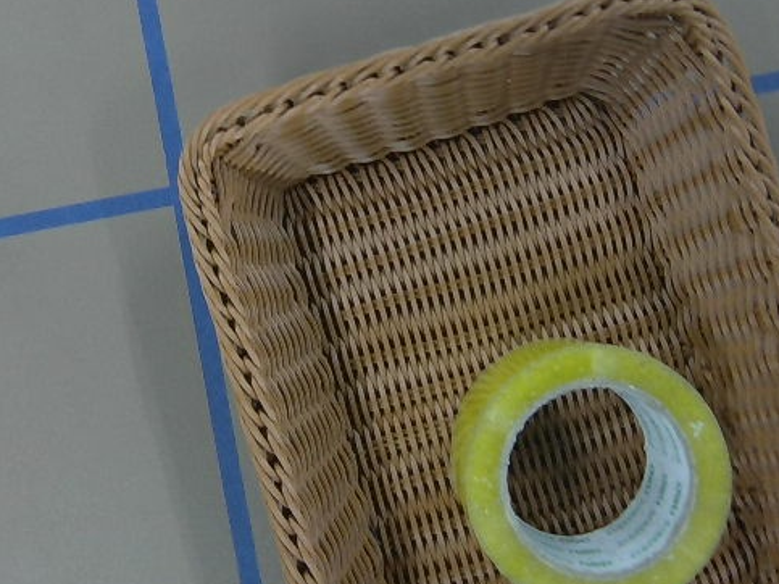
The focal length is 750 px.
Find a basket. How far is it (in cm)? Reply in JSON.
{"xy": [423, 239], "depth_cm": 36.9}
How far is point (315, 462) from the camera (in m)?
0.332
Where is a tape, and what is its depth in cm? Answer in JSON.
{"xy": [486, 462], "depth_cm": 31.3}
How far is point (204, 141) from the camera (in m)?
0.319
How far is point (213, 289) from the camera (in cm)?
32.1
